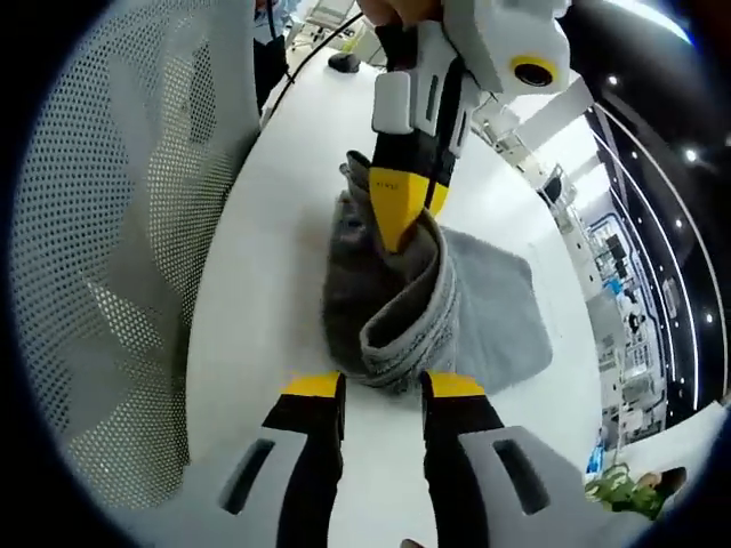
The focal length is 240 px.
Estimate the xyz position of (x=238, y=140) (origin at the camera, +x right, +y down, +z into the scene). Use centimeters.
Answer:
(-12.8, -11.5, 17.2)

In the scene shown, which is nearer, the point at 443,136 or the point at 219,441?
the point at 219,441

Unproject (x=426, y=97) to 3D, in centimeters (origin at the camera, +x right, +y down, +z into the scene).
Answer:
(2.4, -8.1, 9.4)

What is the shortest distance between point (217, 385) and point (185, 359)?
28mm

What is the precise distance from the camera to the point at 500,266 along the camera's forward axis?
0.290 m

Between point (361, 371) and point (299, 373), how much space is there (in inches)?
1.70

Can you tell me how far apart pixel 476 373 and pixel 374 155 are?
194 millimetres

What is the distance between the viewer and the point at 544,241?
1.970 ft

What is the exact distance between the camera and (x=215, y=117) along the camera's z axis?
0.130m

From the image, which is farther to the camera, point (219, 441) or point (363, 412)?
point (363, 412)

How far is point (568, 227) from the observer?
2237mm

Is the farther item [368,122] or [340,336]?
[368,122]

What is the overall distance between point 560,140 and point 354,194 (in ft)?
18.212

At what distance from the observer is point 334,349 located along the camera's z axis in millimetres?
153

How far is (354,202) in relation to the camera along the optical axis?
15.7cm

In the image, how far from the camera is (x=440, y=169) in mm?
138

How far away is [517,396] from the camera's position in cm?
23.6

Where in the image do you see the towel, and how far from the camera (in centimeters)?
(490, 307), 24.1 centimeters
